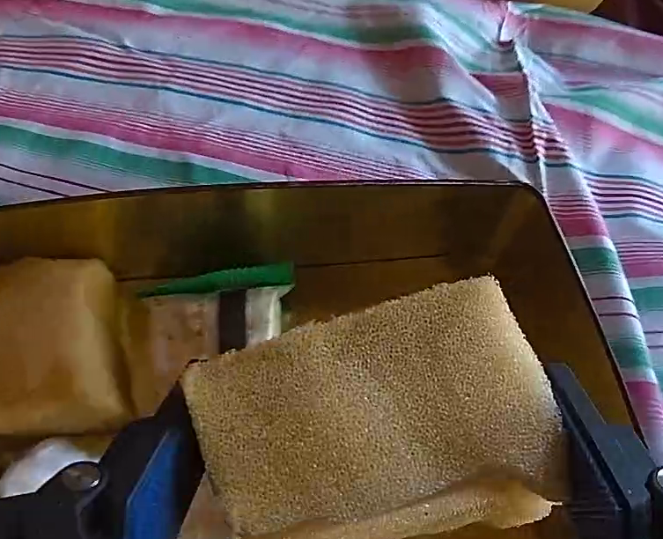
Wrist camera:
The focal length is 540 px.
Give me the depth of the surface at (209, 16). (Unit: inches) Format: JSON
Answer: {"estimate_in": 12.2}
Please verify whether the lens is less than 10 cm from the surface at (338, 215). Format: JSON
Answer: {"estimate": false}
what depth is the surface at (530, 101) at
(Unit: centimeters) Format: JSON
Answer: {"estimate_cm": 27.4}
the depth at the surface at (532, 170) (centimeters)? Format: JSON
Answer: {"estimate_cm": 25.6}
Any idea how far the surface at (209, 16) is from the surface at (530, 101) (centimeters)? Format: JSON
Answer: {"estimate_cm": 20.4}
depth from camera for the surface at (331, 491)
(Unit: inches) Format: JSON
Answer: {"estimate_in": 3.4}
